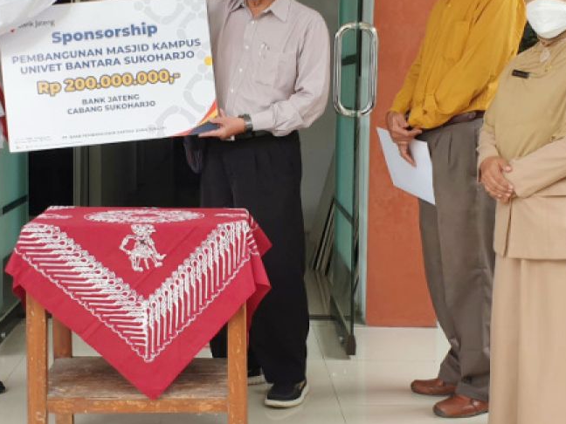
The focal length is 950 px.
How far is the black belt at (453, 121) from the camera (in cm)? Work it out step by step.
Edge pixels: (423, 131), (482, 117)
Physical size ≈ 20.7 cm
Apparent size = √((482 - 423)² + (131 - 117)²) = 61 px
Distance = focal length × physical size / apparent size = 950 × 20.7 / 61 = 322.4 cm
